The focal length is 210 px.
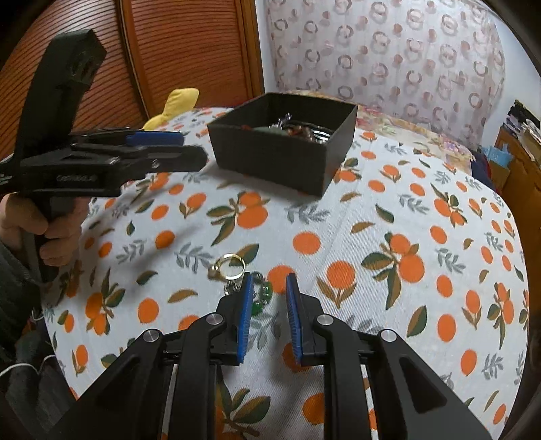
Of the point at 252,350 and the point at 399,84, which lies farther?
the point at 399,84

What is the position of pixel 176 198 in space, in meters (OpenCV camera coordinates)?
(-0.101, -0.033, 0.208)

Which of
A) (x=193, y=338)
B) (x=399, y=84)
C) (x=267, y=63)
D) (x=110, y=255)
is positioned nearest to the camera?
(x=193, y=338)

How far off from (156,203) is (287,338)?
7.48 inches

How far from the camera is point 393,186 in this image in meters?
0.191

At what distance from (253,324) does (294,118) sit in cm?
25.9

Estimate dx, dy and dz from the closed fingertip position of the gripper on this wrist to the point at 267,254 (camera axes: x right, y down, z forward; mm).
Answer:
(-3, -17, 26)

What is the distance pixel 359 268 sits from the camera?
13.9 centimetres

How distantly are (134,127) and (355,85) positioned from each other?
1.843m

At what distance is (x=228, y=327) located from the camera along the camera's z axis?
0.255 feet

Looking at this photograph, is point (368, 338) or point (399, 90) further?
point (399, 90)

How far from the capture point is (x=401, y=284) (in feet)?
0.414

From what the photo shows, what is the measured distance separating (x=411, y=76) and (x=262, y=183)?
1.977m

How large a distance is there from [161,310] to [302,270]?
0.355ft

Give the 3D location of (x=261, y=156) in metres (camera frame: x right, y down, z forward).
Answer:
(-0.008, -0.067, 0.186)

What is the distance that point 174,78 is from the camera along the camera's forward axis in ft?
2.262

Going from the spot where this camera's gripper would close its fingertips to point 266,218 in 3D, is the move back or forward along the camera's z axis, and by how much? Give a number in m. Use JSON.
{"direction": "forward", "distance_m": 0.048}

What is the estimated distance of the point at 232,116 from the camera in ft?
0.705

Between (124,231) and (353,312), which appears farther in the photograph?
(124,231)

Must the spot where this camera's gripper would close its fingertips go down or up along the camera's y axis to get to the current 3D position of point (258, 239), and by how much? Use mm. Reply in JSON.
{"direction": "up", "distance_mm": 28}

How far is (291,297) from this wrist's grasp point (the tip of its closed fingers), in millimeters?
32

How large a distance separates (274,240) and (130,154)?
11.8cm

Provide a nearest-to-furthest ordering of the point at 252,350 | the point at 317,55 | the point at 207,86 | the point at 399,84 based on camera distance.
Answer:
the point at 252,350 → the point at 207,86 → the point at 399,84 → the point at 317,55

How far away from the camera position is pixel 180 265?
6.10 inches

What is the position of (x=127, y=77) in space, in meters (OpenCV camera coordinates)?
(-0.583, -0.619, 0.528)

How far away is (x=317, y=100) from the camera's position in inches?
8.90

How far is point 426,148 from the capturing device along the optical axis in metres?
0.777
